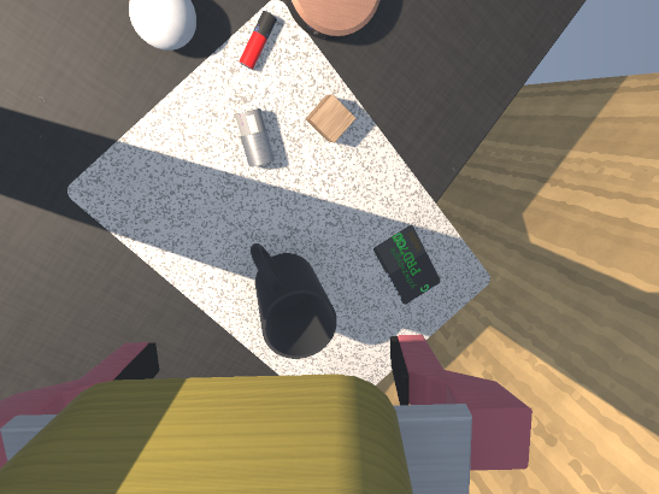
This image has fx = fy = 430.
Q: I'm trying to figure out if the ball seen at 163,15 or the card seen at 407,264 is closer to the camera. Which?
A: The ball.
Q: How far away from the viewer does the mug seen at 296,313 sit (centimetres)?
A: About 46.8cm.
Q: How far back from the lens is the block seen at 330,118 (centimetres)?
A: About 40.7cm.
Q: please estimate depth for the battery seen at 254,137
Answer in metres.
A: About 0.403m.
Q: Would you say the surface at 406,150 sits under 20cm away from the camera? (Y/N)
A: N.
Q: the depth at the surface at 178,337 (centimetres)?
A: About 47.2cm.
